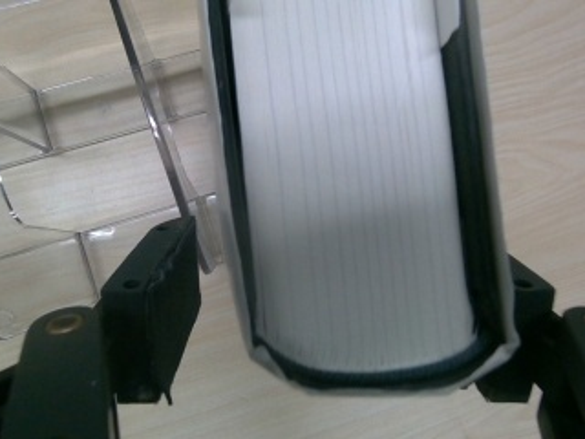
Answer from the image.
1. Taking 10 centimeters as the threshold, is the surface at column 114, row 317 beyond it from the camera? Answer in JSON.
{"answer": false}
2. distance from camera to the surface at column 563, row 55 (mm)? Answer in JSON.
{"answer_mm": 312}
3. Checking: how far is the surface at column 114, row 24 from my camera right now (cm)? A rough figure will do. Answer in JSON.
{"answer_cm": 25}
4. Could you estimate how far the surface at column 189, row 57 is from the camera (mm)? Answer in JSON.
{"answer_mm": 264}
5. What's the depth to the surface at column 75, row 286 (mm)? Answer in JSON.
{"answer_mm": 245}
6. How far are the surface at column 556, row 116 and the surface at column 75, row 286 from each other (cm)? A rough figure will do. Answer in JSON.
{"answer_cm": 36}
